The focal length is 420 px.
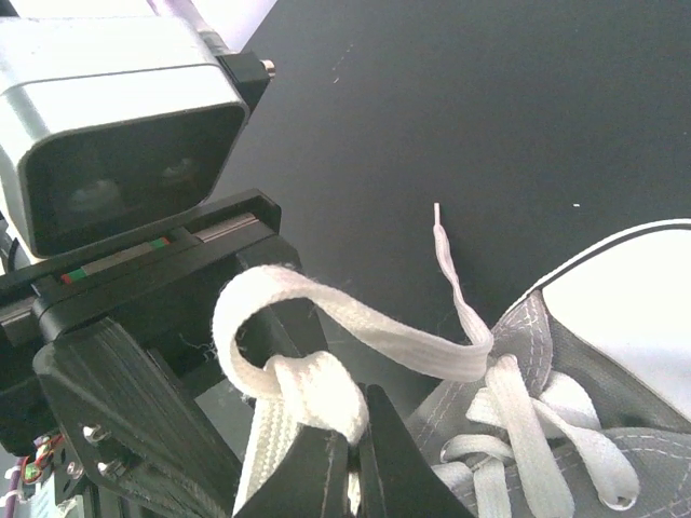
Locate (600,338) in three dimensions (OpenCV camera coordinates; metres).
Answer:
(0.077, 0.023, 0.124)

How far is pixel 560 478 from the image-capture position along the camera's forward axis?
106mm

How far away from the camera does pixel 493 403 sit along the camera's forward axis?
12.5 cm

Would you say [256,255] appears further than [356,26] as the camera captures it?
No

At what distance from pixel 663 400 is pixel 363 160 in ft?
0.76

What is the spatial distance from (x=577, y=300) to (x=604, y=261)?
0.02 m

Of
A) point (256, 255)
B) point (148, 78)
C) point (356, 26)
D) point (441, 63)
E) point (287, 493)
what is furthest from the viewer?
point (356, 26)

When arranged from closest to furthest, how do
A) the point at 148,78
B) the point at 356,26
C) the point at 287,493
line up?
the point at 287,493, the point at 148,78, the point at 356,26

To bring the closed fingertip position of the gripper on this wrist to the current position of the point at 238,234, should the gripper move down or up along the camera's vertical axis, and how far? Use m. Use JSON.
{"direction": "up", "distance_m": 0.041}

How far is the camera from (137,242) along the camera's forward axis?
0.405 feet

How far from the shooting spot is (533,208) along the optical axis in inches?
7.97

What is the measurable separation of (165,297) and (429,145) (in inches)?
7.89

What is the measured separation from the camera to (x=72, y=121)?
70 mm

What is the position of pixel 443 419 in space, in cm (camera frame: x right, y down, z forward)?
(3.4, 5.4, 14.2)

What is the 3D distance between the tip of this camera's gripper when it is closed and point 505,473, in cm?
5.1

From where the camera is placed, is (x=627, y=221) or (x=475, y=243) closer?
(x=627, y=221)

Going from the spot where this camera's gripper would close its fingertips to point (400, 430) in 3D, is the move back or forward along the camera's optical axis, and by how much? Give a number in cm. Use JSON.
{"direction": "back", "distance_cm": 2.6}

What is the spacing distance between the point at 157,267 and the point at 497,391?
105mm

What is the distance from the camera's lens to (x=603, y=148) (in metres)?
0.19

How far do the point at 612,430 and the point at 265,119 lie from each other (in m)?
0.41

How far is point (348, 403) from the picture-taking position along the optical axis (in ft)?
0.25

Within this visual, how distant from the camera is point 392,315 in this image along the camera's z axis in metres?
0.23

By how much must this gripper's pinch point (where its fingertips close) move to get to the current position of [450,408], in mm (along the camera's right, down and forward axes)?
(34, 17, 47)

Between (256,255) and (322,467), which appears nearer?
(322,467)

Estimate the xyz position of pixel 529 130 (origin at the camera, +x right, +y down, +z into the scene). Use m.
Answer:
(0.100, -0.069, 0.223)

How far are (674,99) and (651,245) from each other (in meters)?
0.10

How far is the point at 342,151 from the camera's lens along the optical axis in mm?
322
